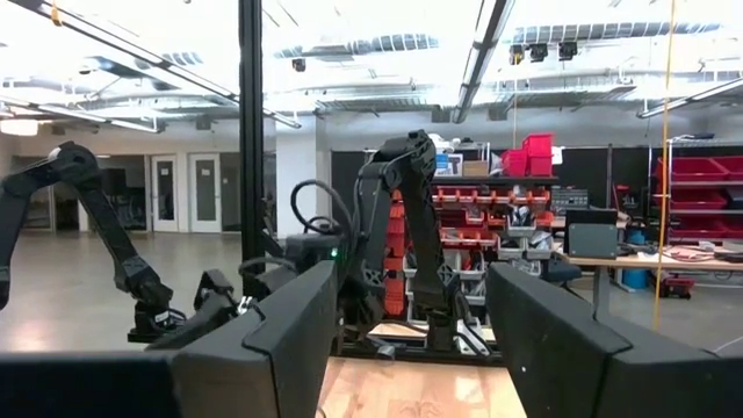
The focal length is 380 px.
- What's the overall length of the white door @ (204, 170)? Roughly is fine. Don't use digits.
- One hundred six centimetres.
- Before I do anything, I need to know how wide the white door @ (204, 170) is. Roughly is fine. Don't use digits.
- Forty-one centimetres.
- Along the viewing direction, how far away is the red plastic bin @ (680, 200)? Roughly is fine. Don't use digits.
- Three hundred sixty-seven centimetres.
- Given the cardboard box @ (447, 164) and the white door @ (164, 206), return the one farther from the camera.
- The white door.
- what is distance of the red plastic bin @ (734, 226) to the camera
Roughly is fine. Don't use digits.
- Three hundred fifty-two centimetres.
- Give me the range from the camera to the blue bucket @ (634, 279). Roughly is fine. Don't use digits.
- Three hundred eighty-three centimetres.
